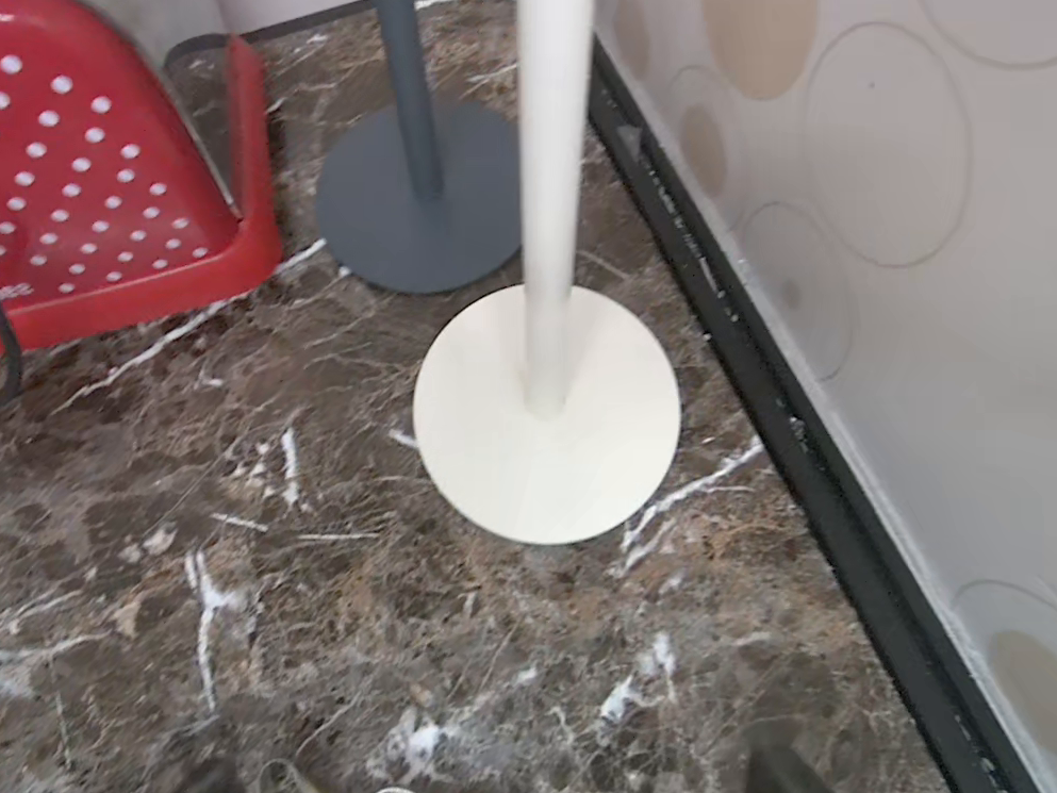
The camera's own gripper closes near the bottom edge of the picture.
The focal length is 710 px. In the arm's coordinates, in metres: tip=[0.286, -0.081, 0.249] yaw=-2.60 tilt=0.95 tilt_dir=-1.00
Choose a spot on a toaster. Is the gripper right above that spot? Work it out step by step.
Toaster: at (27, 70)
Where the gripper would land: (520, 792)
Gap right in the image ≈ -0.185 m
Gap up in the image ≈ 0.222 m
Image right, in the arm's axes = (cos(yaw), sin(yaw)) = (cos(-2.60), sin(-2.60)) = (-0.857, -0.516)
Image up, in the arm's axes = (-sin(yaw), cos(yaw)) = (0.516, -0.857)
Move = gap right * image right + gap up * image up = -0.185 * (-0.857, -0.516) + 0.222 * (0.516, -0.857) = (0.273, -0.095) m
Target = tip + move = (0.286, -0.081) + (0.273, -0.095) = (0.559, -0.176) m
Distance to move = sqrt(0.273^2 + (-0.095)^2) = 0.289 m
Lined up (within 0.02 m)? 0.289 >= 0.02, so no
